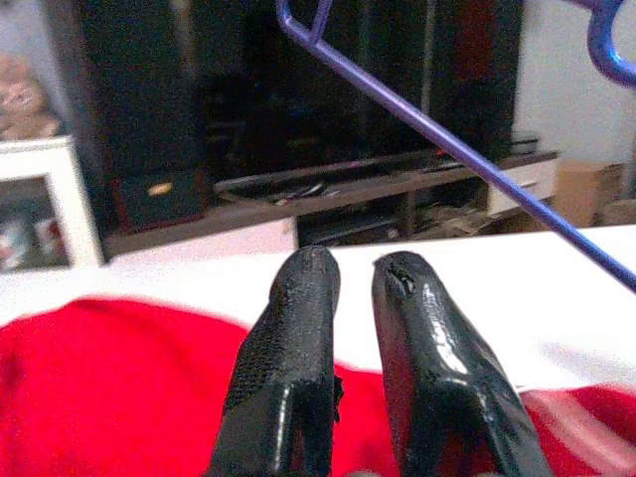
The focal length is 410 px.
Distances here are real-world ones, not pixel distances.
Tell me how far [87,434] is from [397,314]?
0.825 feet

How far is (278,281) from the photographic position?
83 mm

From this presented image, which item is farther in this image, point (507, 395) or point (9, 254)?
point (9, 254)

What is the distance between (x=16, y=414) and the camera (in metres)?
0.247

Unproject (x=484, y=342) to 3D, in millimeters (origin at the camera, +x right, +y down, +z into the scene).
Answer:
(27, 18, 67)

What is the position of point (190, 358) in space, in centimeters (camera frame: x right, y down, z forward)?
(-10.4, 9.7, 31.8)

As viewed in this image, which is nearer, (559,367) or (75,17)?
(559,367)

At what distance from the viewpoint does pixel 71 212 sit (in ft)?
3.385

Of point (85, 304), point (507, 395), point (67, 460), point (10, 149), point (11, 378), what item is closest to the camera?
point (507, 395)

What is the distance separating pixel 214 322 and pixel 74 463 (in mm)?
161

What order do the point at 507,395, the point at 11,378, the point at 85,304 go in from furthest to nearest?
1. the point at 85,304
2. the point at 11,378
3. the point at 507,395

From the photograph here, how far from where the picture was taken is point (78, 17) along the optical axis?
96.2cm

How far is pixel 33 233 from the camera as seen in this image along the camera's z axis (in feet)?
3.594

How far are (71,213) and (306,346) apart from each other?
1.167 metres

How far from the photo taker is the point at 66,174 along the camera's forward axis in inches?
39.40

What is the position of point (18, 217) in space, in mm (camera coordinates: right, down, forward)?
(-812, -52, 1066)

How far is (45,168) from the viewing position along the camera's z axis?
974 mm

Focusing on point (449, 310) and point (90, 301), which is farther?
point (90, 301)

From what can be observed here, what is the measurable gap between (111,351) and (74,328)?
0.146 feet

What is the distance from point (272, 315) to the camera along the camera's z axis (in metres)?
0.072

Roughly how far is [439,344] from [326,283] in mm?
26

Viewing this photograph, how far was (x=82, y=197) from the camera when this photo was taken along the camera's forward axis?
1.037 metres

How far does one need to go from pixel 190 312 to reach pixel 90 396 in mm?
122
